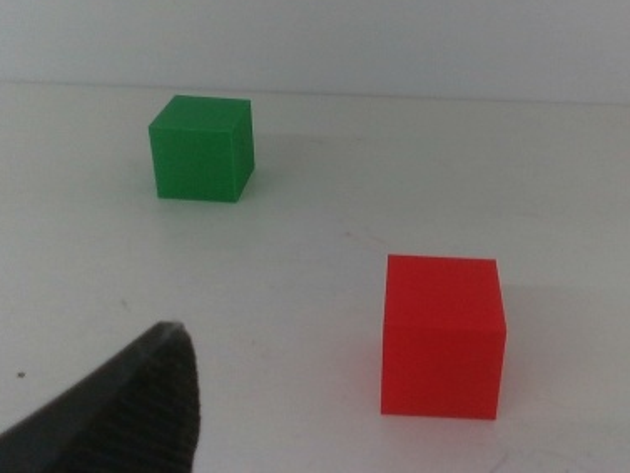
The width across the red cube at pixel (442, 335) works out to 49mm.
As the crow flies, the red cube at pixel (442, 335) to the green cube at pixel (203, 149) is 227mm.
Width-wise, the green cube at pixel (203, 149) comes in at 65mm.
